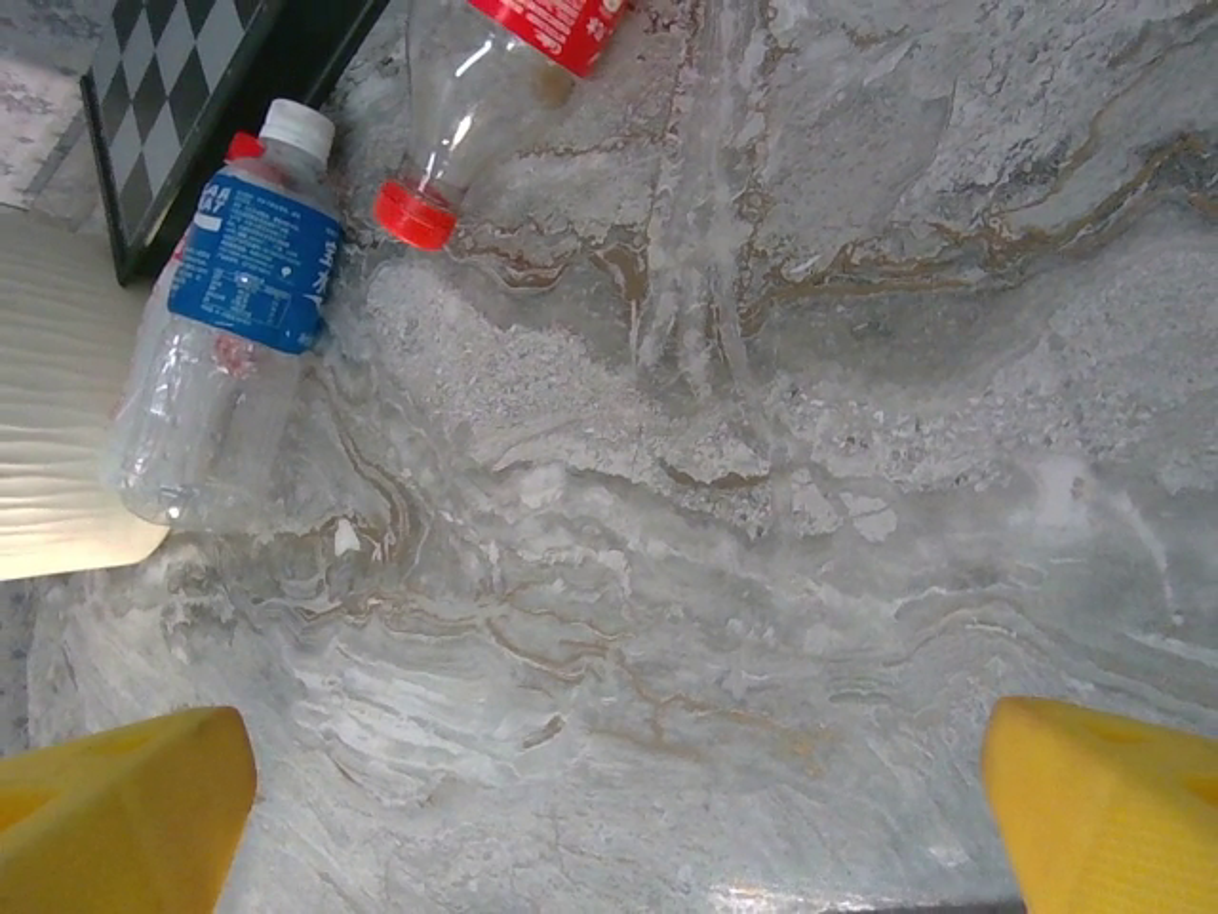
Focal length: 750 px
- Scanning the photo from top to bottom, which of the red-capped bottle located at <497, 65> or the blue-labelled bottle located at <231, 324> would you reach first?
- The red-capped bottle.
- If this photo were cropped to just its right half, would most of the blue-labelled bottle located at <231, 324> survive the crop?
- No.
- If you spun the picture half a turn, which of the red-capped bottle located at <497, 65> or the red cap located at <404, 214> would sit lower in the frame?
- The red-capped bottle.
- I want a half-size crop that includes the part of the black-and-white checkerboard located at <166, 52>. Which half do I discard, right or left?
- Right.
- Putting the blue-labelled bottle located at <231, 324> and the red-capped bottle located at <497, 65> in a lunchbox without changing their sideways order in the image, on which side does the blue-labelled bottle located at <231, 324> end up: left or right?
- Left.
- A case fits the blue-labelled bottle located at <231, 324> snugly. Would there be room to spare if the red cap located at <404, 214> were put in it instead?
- Yes.
